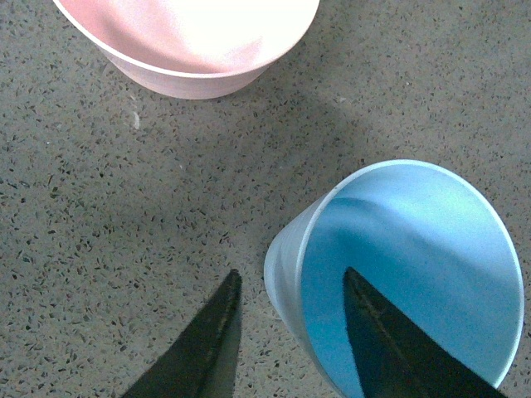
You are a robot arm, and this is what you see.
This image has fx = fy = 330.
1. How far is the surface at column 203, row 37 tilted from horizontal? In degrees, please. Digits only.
2
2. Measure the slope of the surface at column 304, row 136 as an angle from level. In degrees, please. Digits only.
0
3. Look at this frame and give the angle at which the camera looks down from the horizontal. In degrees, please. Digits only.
73
